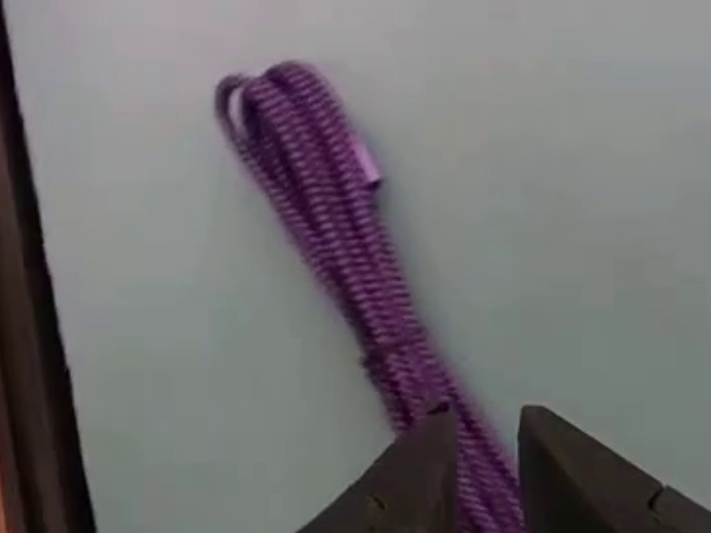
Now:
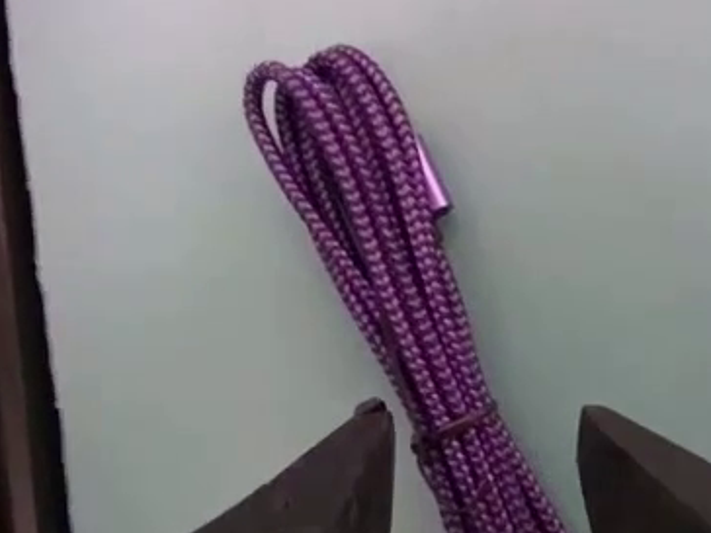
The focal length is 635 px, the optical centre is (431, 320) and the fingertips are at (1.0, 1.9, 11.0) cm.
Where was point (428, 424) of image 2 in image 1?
[372, 343]
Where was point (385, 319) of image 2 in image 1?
[335, 266]
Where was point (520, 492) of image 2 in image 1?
[446, 391]
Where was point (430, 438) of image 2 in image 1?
[375, 354]
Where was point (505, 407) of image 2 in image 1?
[432, 329]
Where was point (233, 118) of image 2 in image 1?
[206, 118]
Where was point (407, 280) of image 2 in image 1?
[350, 234]
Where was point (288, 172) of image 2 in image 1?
[253, 159]
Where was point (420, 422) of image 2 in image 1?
[367, 343]
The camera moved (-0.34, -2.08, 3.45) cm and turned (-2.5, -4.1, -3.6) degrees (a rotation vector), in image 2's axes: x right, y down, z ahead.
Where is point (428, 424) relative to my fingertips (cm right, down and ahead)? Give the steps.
Same point in image 1: (372, 343)
Lens distortion: small
Corrected for the turn = (372, 343) rotated by (2.5, 4.1, 3.6) degrees = (417, 313)
Parallax in y = 313 - 424 = -111 px
Pixels from centre = 313 - 320 = -7 px
Depth = (focal length × move down - pixels from centre × move ahead) / parallax = (635 × (-2.08) - (-7) × 3.45) / (-111) = (-1320.8 - (-24.15)) / (-111) = -1296.65 / (-111) = 11.7 cm
Right of the camera = (x - centre x) × depth / focal length = (428 - 431) × 11.7 / 635 = -0.1 cm
Down from the camera = (y - centre y) × depth / focal length = (424 - 320) × 11.7 / 635 = 1.9 cm
Offset = (right, down, depth) - fingertips = (-0.1, 1.9, 11.7) - (1.0, 1.9, 11.0) = (-1.1, 0.0, 0.7) cm
Would closing now pinch that exact spot? maybe
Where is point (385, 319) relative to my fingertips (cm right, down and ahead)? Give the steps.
Same point in image 1: (335, 266)
Lens distortion: small
Corrected for the turn = (335, 266) rotated by (2.5, 4.1, 3.6) degrees = (385, 234)
Parallax in y = 234 - 319 = -85 px
Pixels from centre = 234 - 320 = -86 px
Depth = (focal length × move down - pixels from centre × move ahead) / parallax = (635 × (-2.08) - (-86) × 3.45) / (-85) = (-1320.8 - (-296.7)) / (-85) = -1024.1 / (-85) = 12.0 cm
Right of the camera = (x - centre x) × depth / focal length = (385 - 431) × 12.0 / 635 = -0.9 cm
Down from the camera = (y - centre y) × depth / focal length = (319 - 320) × 12.0 / 635 = 0.0 cm
Offset = (right, down, depth) - fingertips = (-0.9, 0.0, 12.0) - (1.0, 1.9, 11.0) = (-1.9, -1.9, 1.0) cm
Would closing now pinch that exact spot? no
